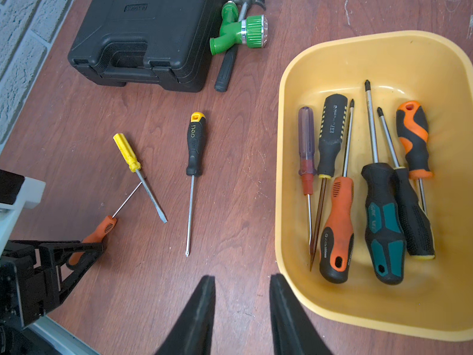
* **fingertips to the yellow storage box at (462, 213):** 204 mm
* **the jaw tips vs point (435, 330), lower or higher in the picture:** higher
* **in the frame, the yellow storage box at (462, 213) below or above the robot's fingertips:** above
